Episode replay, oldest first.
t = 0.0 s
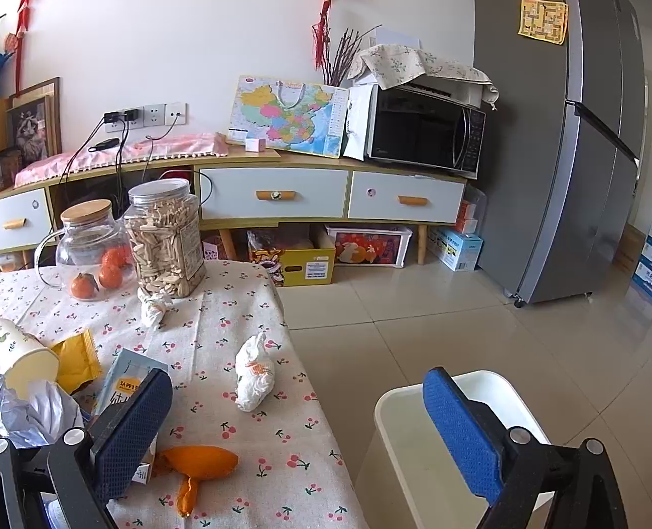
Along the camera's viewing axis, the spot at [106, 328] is 31.3 centimetres out.
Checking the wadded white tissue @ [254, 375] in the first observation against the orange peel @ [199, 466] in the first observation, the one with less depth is the orange peel.
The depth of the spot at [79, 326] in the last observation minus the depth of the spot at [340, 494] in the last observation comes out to 11.0 centimetres.
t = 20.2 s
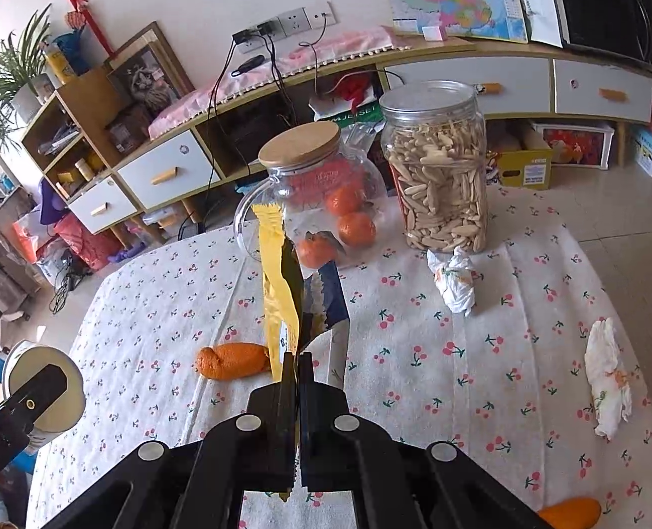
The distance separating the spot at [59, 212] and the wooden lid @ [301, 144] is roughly 151.4 centimetres.
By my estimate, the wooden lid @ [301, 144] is 27.4 centimetres from the camera.
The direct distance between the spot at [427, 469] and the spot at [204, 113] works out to 94.1 centimetres.
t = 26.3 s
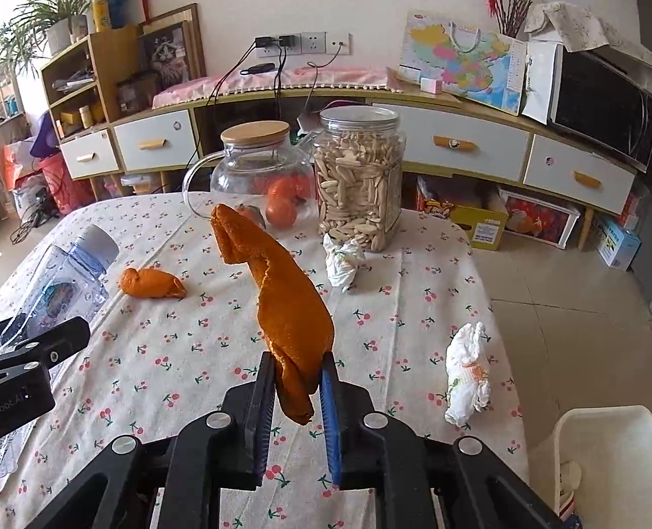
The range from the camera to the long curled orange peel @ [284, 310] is 10.8 centimetres.
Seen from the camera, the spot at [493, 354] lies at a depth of 25.0 centimetres.
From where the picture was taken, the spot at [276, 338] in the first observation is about 35.5 centimetres away.
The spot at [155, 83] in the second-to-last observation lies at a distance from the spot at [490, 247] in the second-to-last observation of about 120.8 centimetres.
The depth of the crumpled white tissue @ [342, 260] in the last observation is 30.6 centimetres.
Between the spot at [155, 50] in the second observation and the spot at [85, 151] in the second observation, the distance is 52.4 centimetres.
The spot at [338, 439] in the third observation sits 6.9 centimetres from the camera.
